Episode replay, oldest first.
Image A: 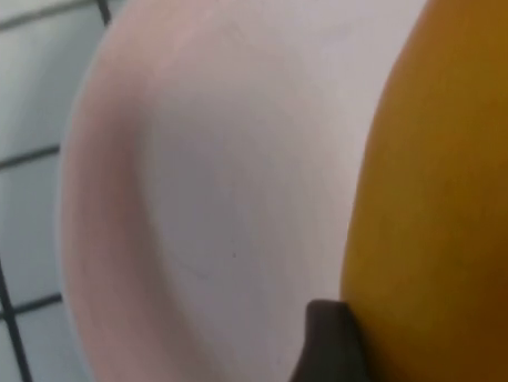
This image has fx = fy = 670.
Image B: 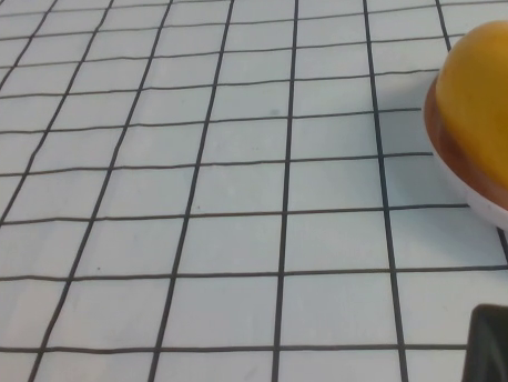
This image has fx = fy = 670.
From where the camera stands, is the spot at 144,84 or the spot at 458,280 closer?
spot at 458,280
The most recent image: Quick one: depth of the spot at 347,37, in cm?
44.7
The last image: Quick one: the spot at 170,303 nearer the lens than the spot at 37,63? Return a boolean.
true
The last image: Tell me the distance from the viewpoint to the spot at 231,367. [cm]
26.1
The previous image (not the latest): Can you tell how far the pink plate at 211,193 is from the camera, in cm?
18.5
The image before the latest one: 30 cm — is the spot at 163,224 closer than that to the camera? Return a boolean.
true
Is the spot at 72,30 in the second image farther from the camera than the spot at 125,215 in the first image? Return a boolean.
true
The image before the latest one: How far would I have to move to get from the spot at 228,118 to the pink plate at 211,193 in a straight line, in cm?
2.2
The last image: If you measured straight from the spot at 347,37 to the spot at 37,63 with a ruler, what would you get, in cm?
21.8
